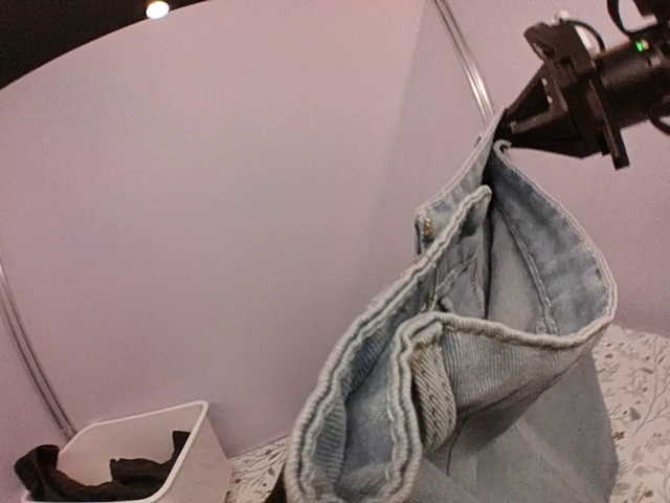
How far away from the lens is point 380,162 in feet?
2.517

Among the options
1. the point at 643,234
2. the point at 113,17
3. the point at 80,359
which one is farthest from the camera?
the point at 113,17

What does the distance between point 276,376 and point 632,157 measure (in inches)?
32.39

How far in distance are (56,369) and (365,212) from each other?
0.744m

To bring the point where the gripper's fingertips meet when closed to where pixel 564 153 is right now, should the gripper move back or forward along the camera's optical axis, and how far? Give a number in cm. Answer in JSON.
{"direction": "forward", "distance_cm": 11.5}

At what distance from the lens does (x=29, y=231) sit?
52.8 cm

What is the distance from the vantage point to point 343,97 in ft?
2.413

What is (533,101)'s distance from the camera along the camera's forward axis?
0.214 m

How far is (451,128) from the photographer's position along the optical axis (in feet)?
2.731

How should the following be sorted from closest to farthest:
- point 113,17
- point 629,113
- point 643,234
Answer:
point 629,113 < point 643,234 < point 113,17

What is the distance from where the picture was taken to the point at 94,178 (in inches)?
22.57

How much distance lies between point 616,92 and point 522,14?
0.611 m

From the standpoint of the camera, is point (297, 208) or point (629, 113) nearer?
point (629, 113)

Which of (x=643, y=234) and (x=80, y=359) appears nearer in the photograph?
(x=643, y=234)

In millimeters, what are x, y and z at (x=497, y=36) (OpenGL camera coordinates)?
(379, 480, -658)

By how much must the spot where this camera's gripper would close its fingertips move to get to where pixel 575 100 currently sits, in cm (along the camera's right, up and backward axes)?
(15.1, 14.3, -8.0)

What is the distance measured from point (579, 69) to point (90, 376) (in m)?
0.852

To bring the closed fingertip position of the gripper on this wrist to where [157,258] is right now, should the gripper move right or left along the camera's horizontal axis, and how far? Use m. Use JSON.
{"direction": "left", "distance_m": 0.330}

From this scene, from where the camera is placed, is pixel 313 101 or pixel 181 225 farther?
pixel 313 101

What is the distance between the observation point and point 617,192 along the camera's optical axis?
0.529m

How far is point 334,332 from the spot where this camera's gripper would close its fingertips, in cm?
66.3

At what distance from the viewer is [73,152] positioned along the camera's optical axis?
55.5cm

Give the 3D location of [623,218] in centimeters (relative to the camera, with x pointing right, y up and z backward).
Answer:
(56.4, 5.5, -53.1)

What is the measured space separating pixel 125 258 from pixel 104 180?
15.5 centimetres

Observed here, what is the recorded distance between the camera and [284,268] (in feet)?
2.311

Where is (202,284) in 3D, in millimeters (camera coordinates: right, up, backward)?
(-248, -72, -652)

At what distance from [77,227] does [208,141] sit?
0.310m
